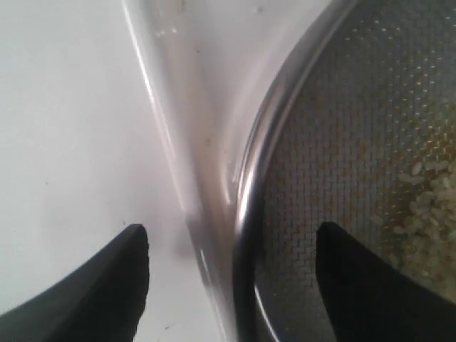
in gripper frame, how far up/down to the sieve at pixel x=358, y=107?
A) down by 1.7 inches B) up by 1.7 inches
B
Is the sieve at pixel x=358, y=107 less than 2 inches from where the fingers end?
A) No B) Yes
A
